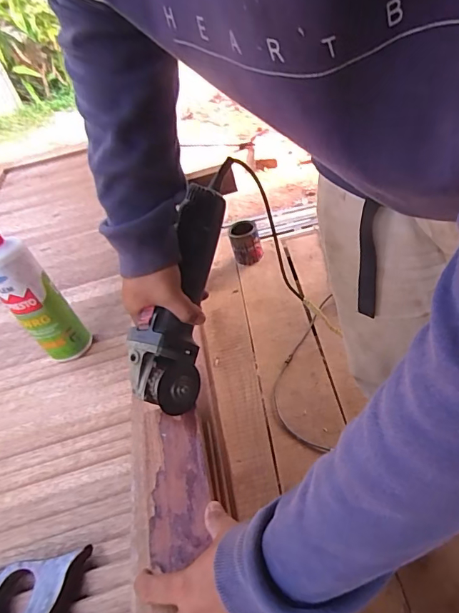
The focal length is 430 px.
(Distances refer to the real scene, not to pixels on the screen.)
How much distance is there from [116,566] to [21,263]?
1.241 ft

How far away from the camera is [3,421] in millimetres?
634

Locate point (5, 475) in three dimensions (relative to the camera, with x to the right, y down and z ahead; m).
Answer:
(-0.269, 0.213, 0.560)

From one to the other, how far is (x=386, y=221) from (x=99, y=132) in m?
0.296

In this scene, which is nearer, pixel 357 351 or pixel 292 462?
pixel 357 351

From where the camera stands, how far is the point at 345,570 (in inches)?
8.43

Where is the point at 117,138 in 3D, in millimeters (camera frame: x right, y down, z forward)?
(-98, -150, 443)

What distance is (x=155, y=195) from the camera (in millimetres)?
487

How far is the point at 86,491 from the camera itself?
51.3cm

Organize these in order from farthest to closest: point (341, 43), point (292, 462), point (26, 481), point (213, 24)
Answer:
point (292, 462)
point (26, 481)
point (213, 24)
point (341, 43)

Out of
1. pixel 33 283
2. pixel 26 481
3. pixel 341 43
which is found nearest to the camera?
pixel 341 43

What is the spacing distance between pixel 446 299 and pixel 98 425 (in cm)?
51.4

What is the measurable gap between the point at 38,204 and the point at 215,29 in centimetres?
99.9

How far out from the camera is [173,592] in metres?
0.320

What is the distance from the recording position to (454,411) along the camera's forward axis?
0.479ft

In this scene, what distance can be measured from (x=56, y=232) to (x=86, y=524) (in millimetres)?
711

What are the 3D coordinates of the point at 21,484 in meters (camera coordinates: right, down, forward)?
(-0.245, 0.220, 0.544)

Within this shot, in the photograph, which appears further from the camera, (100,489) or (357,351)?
(357,351)

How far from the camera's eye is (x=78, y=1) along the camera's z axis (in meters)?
0.397

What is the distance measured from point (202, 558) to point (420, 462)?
9.28 inches

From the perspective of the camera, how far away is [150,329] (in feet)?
1.638

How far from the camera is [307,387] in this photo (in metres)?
1.132

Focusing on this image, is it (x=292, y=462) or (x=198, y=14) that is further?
(x=292, y=462)
